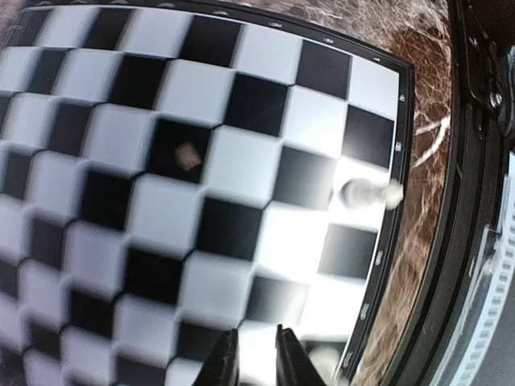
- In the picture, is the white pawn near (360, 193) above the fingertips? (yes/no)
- yes
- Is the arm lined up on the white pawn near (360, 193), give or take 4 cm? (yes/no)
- no
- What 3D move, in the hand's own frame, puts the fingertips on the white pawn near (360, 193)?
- right by 5.0 cm, up by 3.6 cm, forward by 5.4 cm
